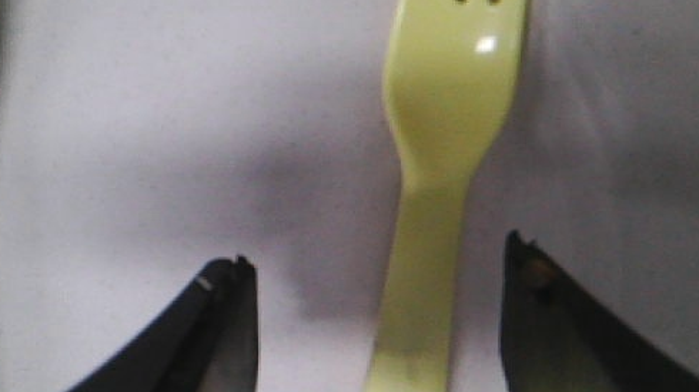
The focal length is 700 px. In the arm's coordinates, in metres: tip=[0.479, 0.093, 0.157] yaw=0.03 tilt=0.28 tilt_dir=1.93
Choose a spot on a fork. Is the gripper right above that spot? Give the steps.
Fork: at (450, 74)
Spot straight below the gripper: (389, 263)
Error right in the image ≈ 0.013 m
Error up in the image ≈ 0.038 m
Image right, in the arm's axes = (cos(yaw), sin(yaw)) = (cos(0.03), sin(0.03)) = (1.000, 0.030)
Image up, in the arm's axes = (-sin(yaw), cos(yaw)) = (-0.030, 1.000)
Move = error right · image right + error up · image up = 0.013 · (1.000, 0.030) + 0.038 · (-0.030, 1.000) = (0.012, 0.038) m
Goal = tip + move = (0.479, 0.093) + (0.012, 0.038) = (0.491, 0.131) m
Distance to move = √(0.012² + 0.038²) = 0.040 m
Lined up (within 0.02 m)? 0.040 ≥ 0.02, so no
